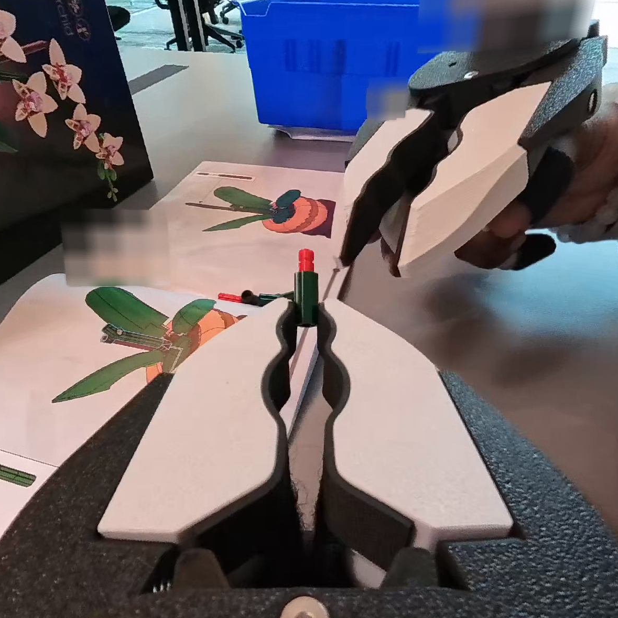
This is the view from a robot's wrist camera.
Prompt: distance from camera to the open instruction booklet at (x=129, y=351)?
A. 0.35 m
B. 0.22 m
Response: B

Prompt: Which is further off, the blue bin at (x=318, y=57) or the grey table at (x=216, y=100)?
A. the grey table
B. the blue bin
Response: A

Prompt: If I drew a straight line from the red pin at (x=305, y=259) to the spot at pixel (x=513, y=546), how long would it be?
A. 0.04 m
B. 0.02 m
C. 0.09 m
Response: C

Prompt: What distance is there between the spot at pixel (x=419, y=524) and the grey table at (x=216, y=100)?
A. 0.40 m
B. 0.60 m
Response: B

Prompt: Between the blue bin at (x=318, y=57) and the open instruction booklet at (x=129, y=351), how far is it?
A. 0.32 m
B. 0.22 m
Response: A

